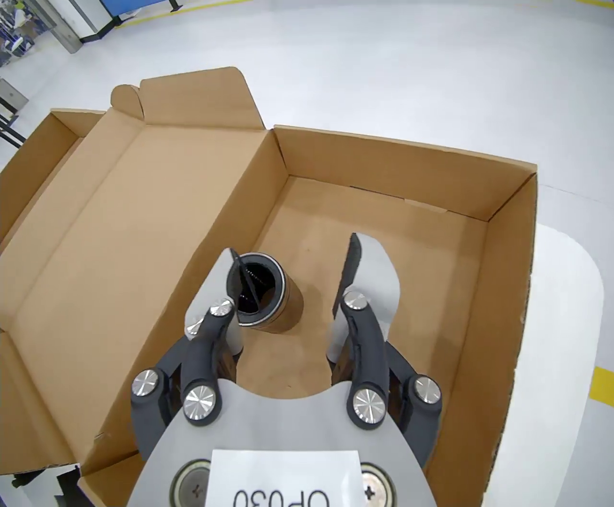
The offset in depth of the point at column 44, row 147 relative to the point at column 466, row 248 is 9 in.
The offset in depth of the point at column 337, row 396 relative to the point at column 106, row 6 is -110 in.
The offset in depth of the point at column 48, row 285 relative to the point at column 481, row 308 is 3 in.
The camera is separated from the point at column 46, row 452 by 6 in.
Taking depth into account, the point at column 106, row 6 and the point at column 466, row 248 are 199 in apart.
